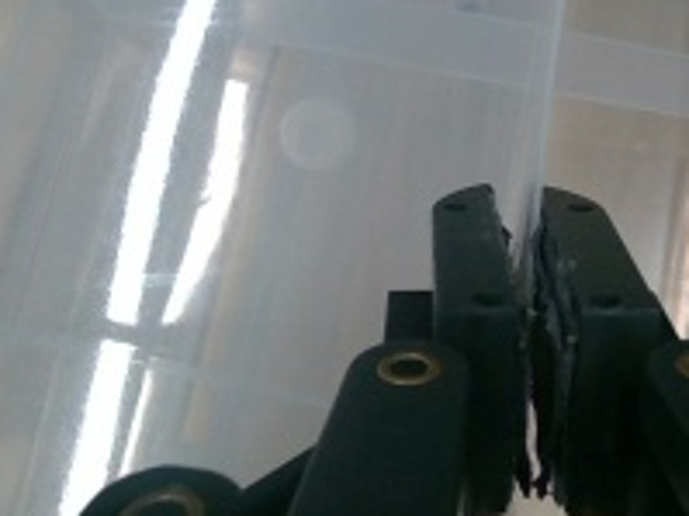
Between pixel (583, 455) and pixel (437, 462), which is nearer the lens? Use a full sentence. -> For pixel (437, 462) versus pixel (583, 455), closer to the camera is pixel (437, 462).
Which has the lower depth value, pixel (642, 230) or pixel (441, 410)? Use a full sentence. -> In the depth comparison of pixel (642, 230) and pixel (441, 410), the closer one is pixel (441, 410).
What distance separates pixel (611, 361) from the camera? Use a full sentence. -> The picture puts pixel (611, 361) at a depth of 8.2 cm.
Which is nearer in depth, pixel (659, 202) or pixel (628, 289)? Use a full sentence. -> Of pixel (659, 202) and pixel (628, 289), the shallower in depth is pixel (628, 289).
